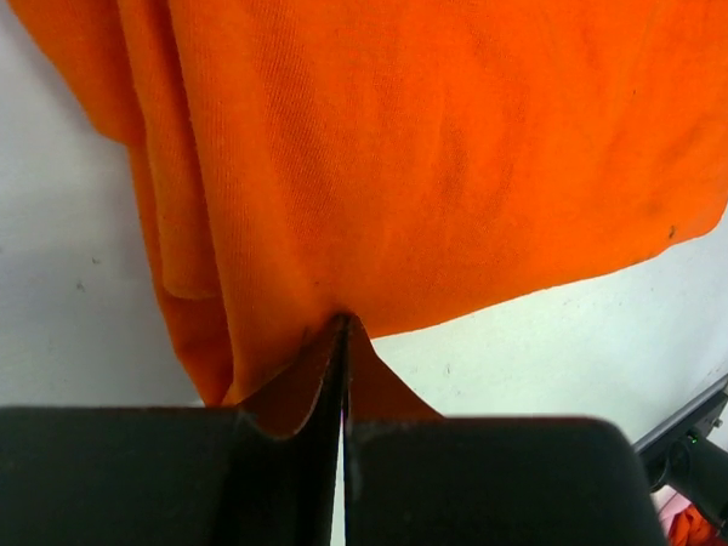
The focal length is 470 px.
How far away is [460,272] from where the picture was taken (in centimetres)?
16.2

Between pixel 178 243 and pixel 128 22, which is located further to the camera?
pixel 178 243

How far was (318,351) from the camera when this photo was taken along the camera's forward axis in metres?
0.115

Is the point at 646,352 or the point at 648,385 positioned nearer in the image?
the point at 646,352

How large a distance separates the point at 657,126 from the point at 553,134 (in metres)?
0.075

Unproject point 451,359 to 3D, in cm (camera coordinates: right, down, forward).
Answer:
(3.7, 3.7, 20.1)

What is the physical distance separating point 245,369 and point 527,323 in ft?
0.481

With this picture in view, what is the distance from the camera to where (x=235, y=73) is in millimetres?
96

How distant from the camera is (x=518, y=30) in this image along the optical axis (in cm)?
14.0

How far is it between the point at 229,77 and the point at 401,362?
121 mm

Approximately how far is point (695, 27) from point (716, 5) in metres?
0.011

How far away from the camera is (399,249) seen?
5.64 inches

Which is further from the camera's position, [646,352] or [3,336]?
[646,352]

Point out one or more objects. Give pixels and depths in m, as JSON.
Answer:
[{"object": "t-shirt", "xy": [430, 146], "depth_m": 0.135}]

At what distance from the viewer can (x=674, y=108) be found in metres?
0.208

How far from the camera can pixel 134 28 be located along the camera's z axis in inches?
3.31

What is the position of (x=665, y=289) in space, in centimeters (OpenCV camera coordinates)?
(19.5, 1.1, 30.2)

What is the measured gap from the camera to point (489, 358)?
21.7cm
